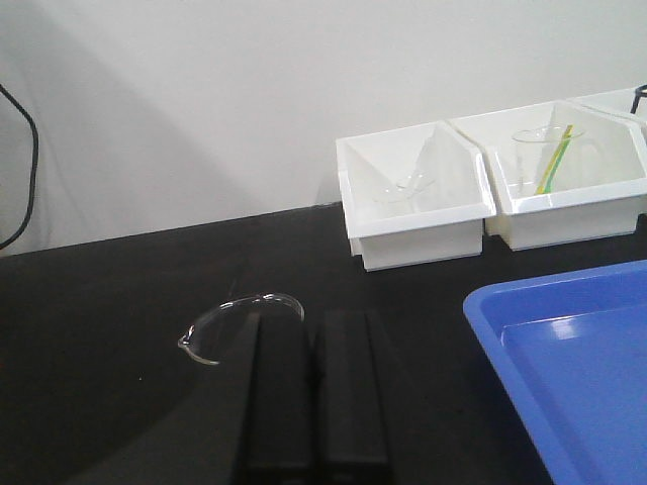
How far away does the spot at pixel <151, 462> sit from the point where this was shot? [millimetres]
64 millimetres.
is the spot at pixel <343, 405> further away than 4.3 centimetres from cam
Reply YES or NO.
YES.
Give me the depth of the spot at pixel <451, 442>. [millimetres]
73 millimetres.
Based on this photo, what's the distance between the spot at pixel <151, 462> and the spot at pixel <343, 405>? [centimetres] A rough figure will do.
3 centimetres.
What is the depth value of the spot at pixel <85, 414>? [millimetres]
423 millimetres.
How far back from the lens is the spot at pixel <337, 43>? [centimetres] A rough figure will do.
73 centimetres.
